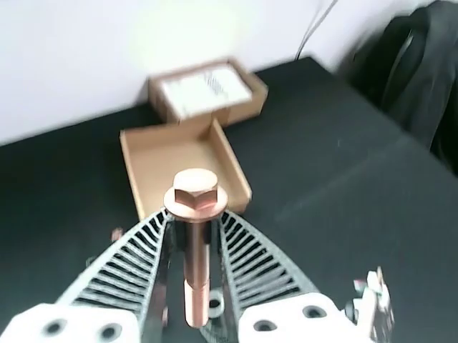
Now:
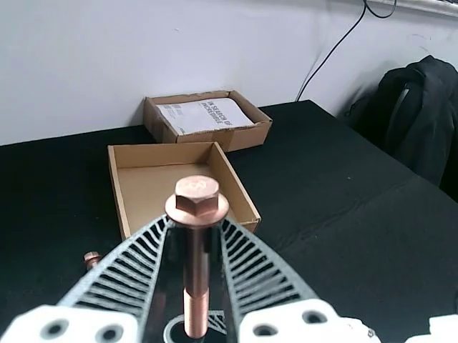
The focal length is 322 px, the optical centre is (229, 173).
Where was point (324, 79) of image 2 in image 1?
[325, 33]
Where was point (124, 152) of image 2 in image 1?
[133, 138]
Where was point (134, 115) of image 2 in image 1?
[139, 93]
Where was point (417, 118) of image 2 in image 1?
[417, 70]
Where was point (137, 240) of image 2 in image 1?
on the gripper
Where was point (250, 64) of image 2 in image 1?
[246, 31]
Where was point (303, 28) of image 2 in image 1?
out of view
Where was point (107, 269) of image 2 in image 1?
on the gripper
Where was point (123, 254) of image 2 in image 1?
on the gripper
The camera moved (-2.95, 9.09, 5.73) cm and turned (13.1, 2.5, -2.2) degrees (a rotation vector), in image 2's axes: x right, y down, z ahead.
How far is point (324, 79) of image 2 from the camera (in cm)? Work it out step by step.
In image 1: (325, 33)
Lens distortion: small
Corrected for the turn = (325, 33) rotated by (-13.1, -2.5, 2.2) degrees = (308, 118)
Disparity in y = 118 - 79 = 39 px
Pixels from centre = 118 - 173 = -55 px
Depth = (focal length × move down - pixels from centre × move ahead) / disparity = (322 × 9.09 - (-55) × 5.73) / 39 = (2926.98 - (-315.15)) / 39 = 3242.13 / 39 = 83.1 cm
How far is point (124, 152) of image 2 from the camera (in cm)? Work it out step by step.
In image 1: (133, 138)
Lens distortion: small
Corrected for the turn = (133, 138) rotated by (-13.1, -2.5, 2.2) degrees = (117, 208)
Disparity in y = 208 - 152 = 56 px
Pixels from centre = 208 - 173 = 35 px
Depth = (focal length × move down - pixels from centre × move ahead) / disparity = (322 × 9.09 - 35 × 5.73) / 56 = (2926.98 - 200.55) / 56 = 2726.43 / 56 = 48.7 cm
